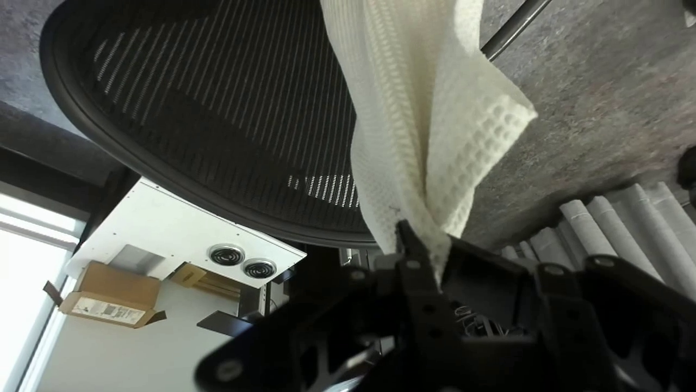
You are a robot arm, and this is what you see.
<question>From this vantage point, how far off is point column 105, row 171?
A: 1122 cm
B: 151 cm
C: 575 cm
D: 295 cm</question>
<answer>B</answer>
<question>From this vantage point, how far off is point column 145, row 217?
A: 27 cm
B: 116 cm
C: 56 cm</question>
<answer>B</answer>
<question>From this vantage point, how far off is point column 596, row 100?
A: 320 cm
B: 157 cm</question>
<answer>B</answer>
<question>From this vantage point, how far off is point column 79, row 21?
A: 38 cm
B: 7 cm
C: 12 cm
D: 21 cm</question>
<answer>A</answer>
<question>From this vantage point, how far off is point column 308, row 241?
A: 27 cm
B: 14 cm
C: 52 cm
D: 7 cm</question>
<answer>C</answer>
